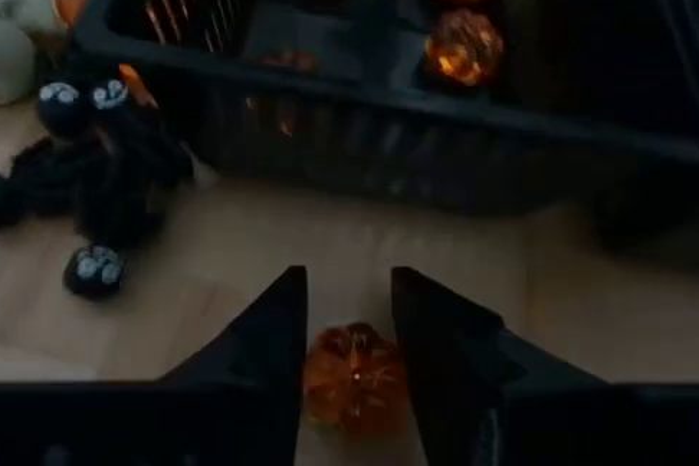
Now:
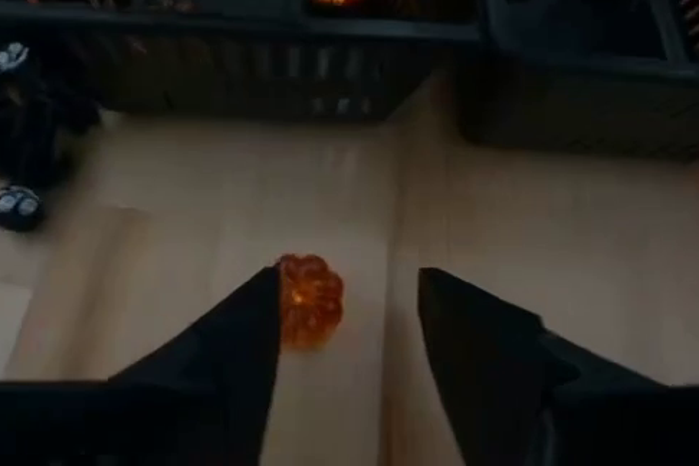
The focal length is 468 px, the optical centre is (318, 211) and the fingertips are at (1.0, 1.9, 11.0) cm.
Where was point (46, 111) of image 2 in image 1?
[143, 162]
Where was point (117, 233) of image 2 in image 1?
[200, 312]
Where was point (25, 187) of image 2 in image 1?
[109, 249]
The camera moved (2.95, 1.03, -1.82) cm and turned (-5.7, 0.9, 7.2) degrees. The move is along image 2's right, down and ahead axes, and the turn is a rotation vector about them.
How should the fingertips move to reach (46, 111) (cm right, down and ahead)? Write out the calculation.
Same point in image 1: (143, 162)
Lens distortion: small
Without the rotation = (143, 162) rotated by (5.7, -0.9, -7.2) degrees = (124, 137)
Parallax in x = 124 − 46 = 78 px
Pixels from centre = 124 − 318 = -194 px
Depth = (focal length × move right − pixels from centre × move ahead) ÷ parallax = (468 × 2.95 − (-194) × (-1.82)) ÷ 78 = (1380.6 − 353.08) ÷ 78 = 1027.52 ÷ 78 = 13.2 cm
Right of the camera = (x − centre x) × depth ÷ focal length = (46 − 318) × 13.2 ÷ 468 = -7.7 cm
Down from the camera = (y − centre y) × depth ÷ focal length = (111 − 211) × 13.2 ÷ 468 = -2.8 cm
From the fingertips = (right, down, depth) − fingertips = (-7.7, -2.8, 13.2) − (1.0, 1.9, 11.0) = (-8.7, -4.7, 2.2) cm
Between the fingers? no
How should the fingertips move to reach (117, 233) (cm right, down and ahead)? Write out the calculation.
Same point in image 1: (200, 312)
Lens distortion: small
Without the rotation = (200, 312) rotated by (5.7, -0.9, -7.2) degrees = (205, 279)
Parallax in x = 205 − 117 = 88 px
Pixels from centre = 205 − 318 = -113 px
Depth = (focal length × move right − pixels from centre × move ahead) ÷ parallax = (468 × 2.95 − (-113) × (-1.82)) ÷ 88 = (1380.6 − 205.66) ÷ 88 = 1174.94 ÷ 88 = 13.4 cm
Right of the camera = (x − centre x) × depth ÷ focal length = (117 − 318) × 13.4 ÷ 468 = -5.8 cm
Down from the camera = (y − centre y) × depth ÷ focal length = (233 − 211) × 13.4 ÷ 468 = 0.6 cm
From the fingertips = (right, down, depth) − fingertips = (-5.8, 0.6, 13.4) − (1.0, 1.9, 11.0) = (-6.8, -1.3, 2.4) cm
Between the fingers? no
